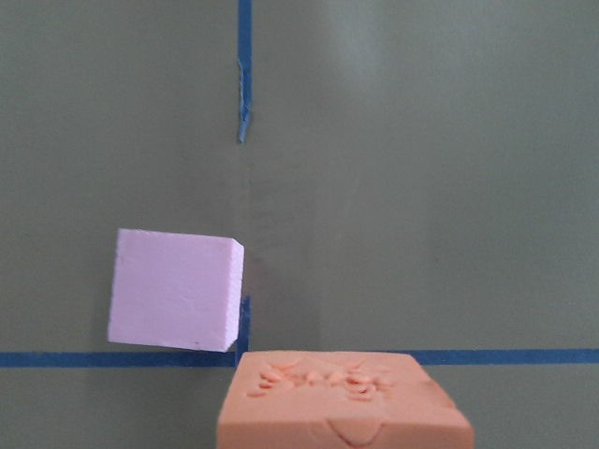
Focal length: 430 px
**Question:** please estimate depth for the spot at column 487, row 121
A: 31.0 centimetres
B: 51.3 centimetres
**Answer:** A

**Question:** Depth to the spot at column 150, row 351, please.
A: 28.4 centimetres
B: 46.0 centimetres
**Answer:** A

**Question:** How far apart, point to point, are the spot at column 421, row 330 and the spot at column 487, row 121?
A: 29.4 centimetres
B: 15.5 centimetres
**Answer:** B

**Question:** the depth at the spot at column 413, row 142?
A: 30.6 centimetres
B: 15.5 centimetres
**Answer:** A

